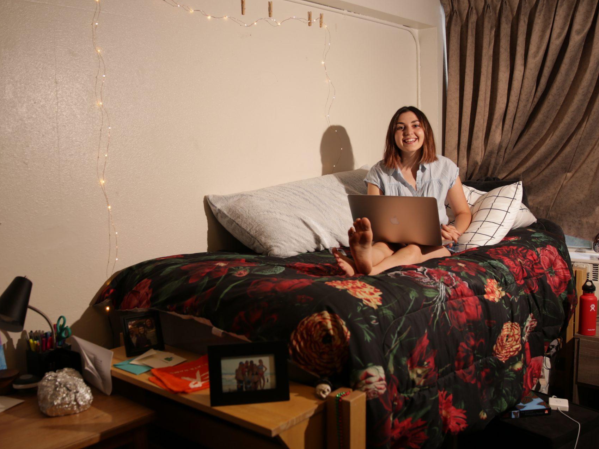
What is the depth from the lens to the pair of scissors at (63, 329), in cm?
212.3
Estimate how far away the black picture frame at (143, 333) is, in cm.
199.8
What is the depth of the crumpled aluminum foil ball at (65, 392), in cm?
173.5
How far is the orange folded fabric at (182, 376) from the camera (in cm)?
172.8
